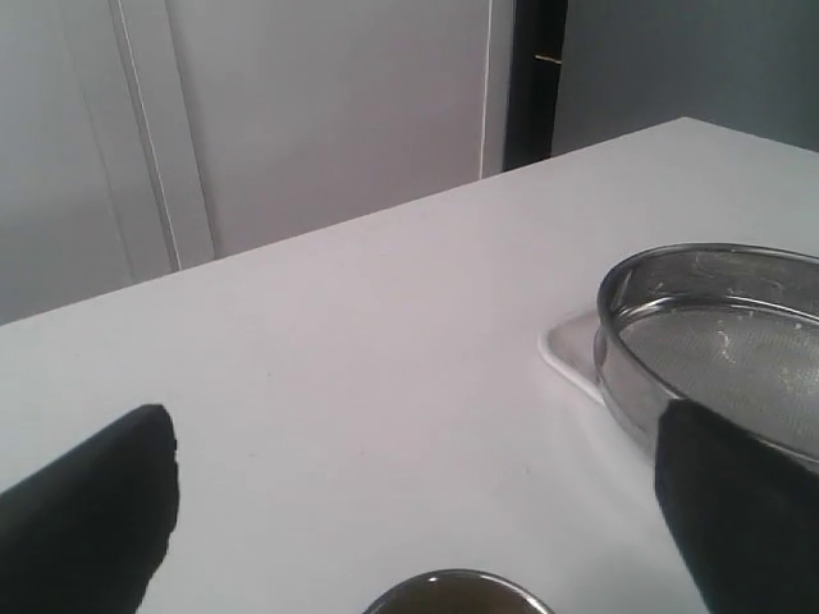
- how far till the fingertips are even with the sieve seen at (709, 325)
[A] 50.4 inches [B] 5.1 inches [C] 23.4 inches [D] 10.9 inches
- D
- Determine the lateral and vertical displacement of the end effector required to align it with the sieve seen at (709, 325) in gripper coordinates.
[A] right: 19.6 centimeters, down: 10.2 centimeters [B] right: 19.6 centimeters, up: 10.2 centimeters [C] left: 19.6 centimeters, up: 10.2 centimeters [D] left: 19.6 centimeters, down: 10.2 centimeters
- A
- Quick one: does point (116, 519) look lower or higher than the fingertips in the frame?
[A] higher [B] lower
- B
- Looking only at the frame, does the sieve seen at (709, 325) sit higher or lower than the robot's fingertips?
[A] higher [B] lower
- A
